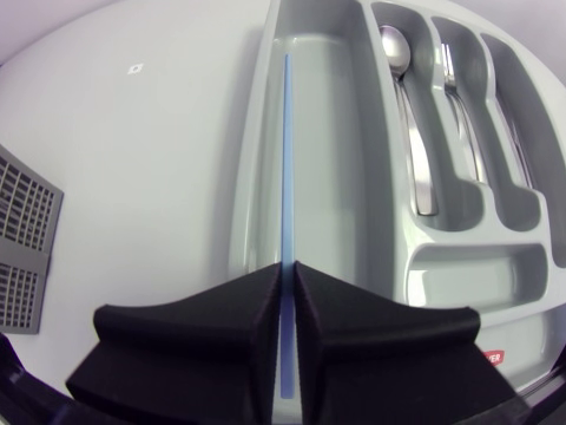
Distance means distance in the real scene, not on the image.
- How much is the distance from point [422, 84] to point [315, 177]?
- 13.9 cm
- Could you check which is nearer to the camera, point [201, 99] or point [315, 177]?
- Point [315, 177]
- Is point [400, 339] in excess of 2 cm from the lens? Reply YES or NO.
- YES
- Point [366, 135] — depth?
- 18.1 cm
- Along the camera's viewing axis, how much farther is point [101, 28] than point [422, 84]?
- 8.9 cm
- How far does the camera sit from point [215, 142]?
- 20.2 cm
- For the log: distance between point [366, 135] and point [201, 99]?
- 14.6 cm
